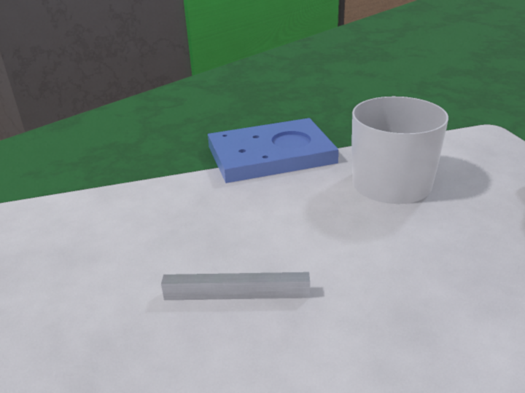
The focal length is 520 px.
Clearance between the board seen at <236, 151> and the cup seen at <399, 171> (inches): 0.8
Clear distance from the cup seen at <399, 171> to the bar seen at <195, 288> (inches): 4.3
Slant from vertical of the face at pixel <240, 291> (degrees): 0
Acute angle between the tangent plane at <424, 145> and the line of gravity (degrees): 2
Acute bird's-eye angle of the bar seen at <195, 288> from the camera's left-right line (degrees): 1
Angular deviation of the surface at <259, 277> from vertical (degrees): 90
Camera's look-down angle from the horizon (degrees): 32
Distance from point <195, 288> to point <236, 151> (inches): 6.6
